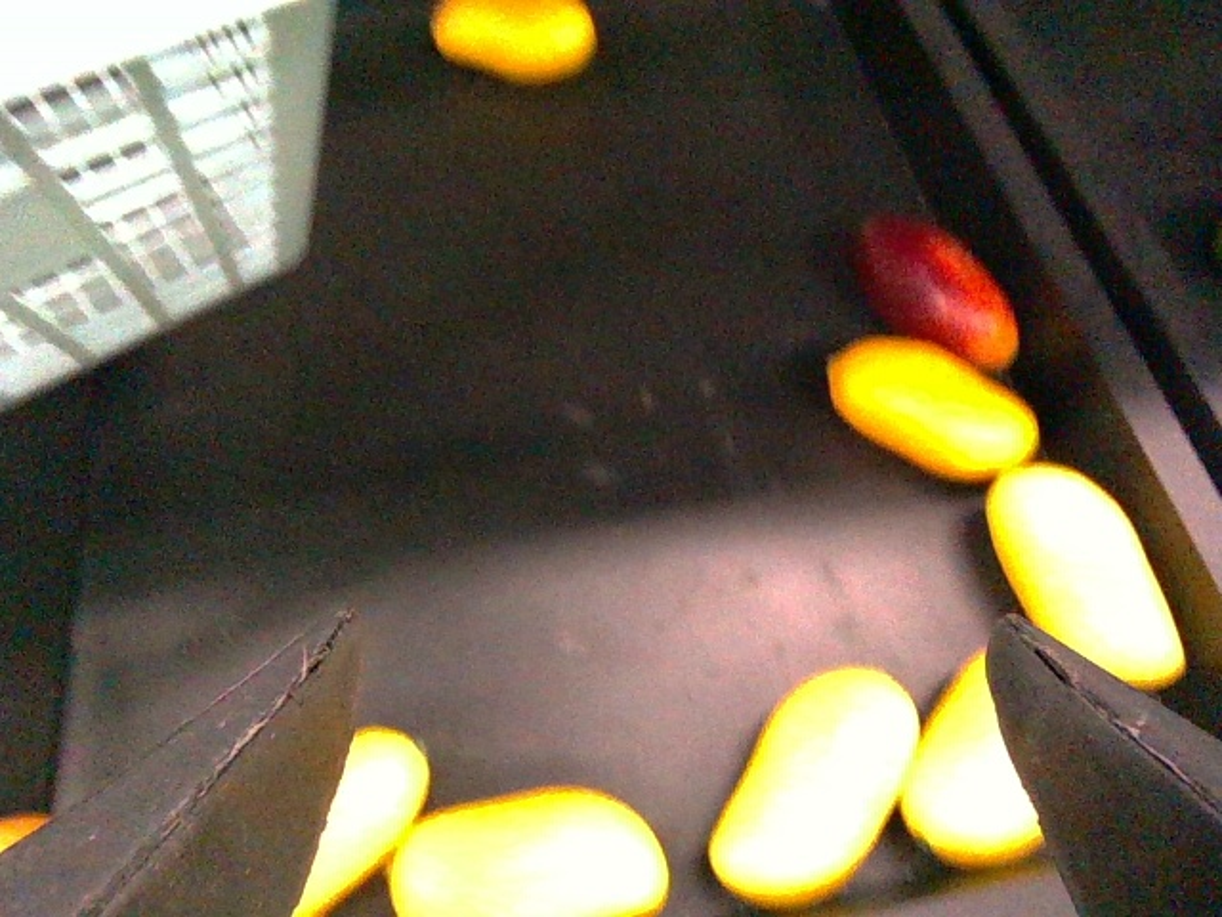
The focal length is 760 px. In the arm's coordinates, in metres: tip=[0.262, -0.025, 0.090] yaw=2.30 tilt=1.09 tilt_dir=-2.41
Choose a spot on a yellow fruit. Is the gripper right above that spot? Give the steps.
Yellow fruit: pixel (816, 793)
Where the gripper would land: (618, 851)
Gap right in the image: about 0.089 m
Gap up in the image: about 0.025 m
Image right, in the arm's axes = (cos(yaw), sin(yaw)) = (cos(2.30), sin(2.30)) = (-0.666, 0.746)
Image up, in the arm's axes = (-sin(yaw), cos(yaw)) = (-0.746, -0.666)
Move = gap right * image right + gap up * image up = 0.089 * (-0.666, 0.746) + 0.025 * (-0.746, -0.666) = (-0.078, 0.050) m
Goal = tip + move = (0.262, -0.025) + (-0.078, 0.050) = (0.184, 0.025) m
Length of the move = sqrt((-0.078)^2 + 0.050^2) = 0.093 m
Lined up (within 0.02 m)? 0.093 >= 0.02, so no
